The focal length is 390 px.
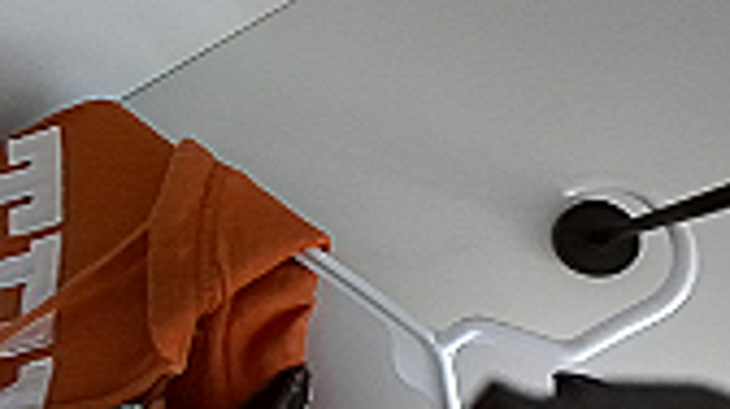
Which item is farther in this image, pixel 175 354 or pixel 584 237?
pixel 584 237

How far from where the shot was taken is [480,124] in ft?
0.826

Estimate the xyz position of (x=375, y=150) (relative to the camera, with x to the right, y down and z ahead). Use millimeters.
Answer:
(10, -42, 254)

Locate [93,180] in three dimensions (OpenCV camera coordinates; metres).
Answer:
(-0.142, -0.019, 0.207)

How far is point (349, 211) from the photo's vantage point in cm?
24.5

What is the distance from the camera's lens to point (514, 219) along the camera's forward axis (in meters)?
0.233

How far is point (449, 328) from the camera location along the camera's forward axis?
0.711ft

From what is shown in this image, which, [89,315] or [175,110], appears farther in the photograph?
[175,110]

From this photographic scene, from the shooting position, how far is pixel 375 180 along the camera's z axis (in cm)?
24.8

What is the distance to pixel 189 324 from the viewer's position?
0.157m

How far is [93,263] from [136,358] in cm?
5.3

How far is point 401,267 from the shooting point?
232 mm

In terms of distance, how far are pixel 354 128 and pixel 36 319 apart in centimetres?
19.7

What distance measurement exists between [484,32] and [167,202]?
0.231 metres

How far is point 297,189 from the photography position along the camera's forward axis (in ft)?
0.828

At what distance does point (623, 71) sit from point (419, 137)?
0.455ft
